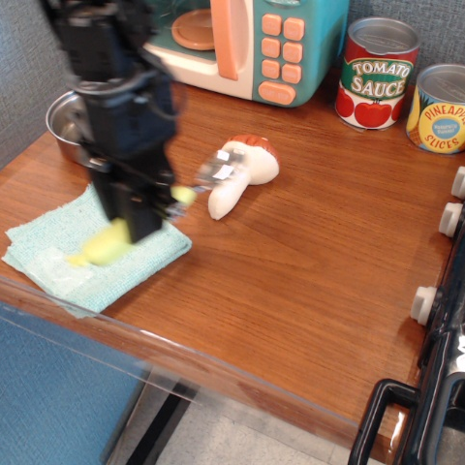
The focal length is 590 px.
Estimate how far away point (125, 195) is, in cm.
35.1
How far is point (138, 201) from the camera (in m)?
0.354
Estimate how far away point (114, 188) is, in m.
0.388
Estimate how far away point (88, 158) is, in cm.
37.2
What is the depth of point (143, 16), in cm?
31.5
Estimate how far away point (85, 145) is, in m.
0.388
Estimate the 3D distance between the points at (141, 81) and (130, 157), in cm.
4.4
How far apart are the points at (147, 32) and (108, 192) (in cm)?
11.1
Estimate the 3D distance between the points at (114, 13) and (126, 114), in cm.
5.5
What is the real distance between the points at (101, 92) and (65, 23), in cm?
3.7
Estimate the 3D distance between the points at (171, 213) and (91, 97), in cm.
7.8
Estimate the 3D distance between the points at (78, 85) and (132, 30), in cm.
4.3
